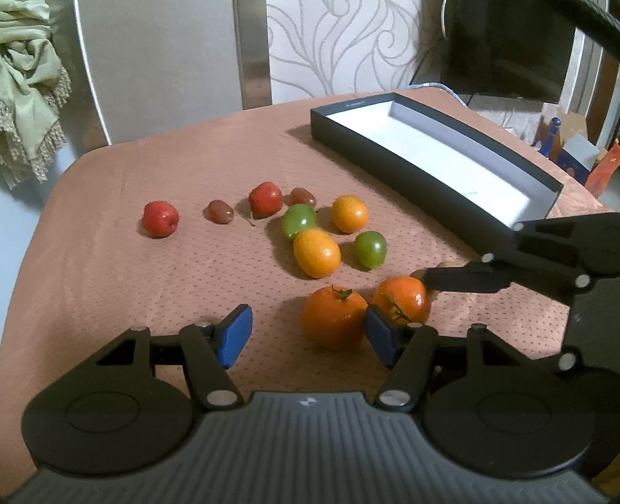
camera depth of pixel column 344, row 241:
9.7 inches
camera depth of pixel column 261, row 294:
8.3 inches
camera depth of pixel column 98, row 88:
14.0 inches
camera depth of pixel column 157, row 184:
12.3 inches
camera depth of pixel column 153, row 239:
9.8 inches
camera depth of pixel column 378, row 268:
8.9 inches
